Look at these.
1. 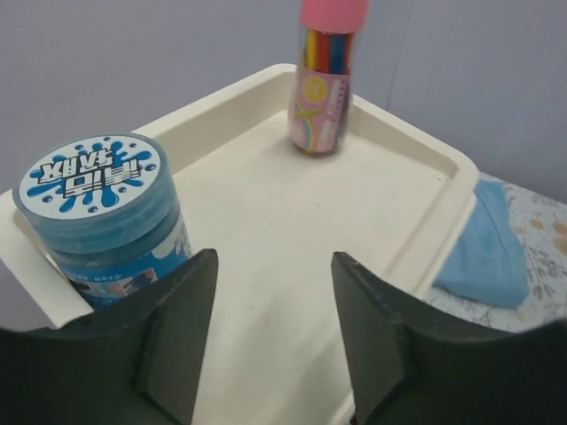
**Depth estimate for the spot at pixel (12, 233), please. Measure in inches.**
6.8 in.

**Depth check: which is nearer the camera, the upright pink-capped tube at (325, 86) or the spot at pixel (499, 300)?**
The upright pink-capped tube at (325, 86).

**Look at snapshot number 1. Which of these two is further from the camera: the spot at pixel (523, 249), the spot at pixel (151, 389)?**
The spot at pixel (523, 249).

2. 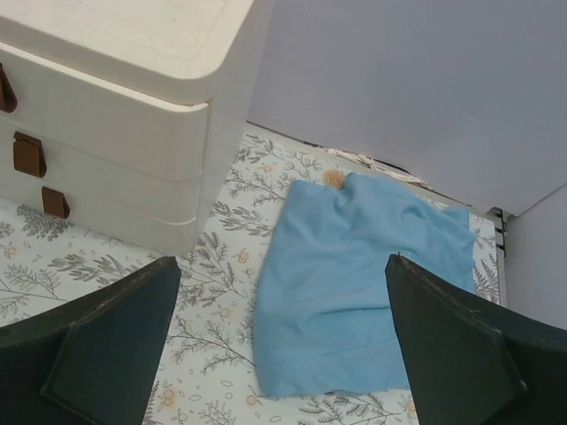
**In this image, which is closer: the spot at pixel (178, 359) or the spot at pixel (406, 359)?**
The spot at pixel (406, 359).

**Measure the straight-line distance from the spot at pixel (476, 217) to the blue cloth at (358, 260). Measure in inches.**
9.6 in.

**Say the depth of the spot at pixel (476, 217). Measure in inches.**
22.5 in.

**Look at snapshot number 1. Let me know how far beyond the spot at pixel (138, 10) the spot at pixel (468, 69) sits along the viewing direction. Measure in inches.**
14.9 in.

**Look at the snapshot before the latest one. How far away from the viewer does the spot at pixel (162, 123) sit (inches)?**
9.9 in.

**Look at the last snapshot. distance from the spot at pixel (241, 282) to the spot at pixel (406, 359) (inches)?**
12.5 in.

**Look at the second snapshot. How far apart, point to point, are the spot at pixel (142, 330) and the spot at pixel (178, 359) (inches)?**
11.4 in.

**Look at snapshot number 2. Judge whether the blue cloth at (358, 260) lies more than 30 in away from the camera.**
No.

